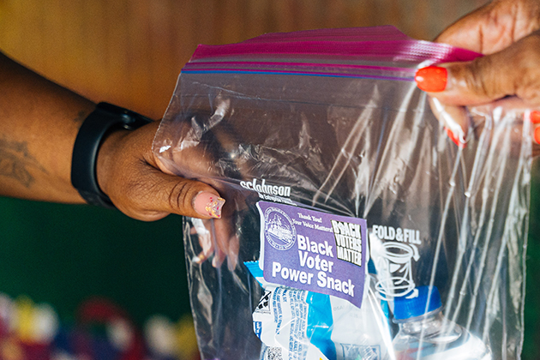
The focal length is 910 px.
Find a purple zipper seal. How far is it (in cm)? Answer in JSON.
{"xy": [340, 45], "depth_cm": 75.9}
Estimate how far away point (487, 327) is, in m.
0.754
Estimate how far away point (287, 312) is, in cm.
77.7
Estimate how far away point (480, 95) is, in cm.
69.0
